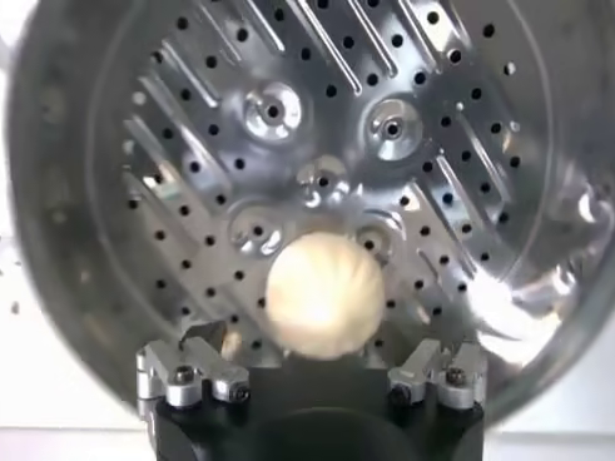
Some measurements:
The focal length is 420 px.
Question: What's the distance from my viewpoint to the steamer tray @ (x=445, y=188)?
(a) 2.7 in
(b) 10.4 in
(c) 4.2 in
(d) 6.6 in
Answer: (b) 10.4 in

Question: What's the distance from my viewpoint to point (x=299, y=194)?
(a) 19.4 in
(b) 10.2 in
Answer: (b) 10.2 in

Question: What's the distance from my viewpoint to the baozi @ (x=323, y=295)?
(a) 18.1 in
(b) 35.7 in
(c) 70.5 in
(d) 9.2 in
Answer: (d) 9.2 in

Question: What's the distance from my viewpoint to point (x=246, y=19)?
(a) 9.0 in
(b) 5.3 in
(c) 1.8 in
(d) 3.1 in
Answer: (a) 9.0 in

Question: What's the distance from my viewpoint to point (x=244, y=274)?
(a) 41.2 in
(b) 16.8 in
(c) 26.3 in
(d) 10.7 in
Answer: (d) 10.7 in

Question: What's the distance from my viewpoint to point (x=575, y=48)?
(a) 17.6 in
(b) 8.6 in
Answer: (b) 8.6 in

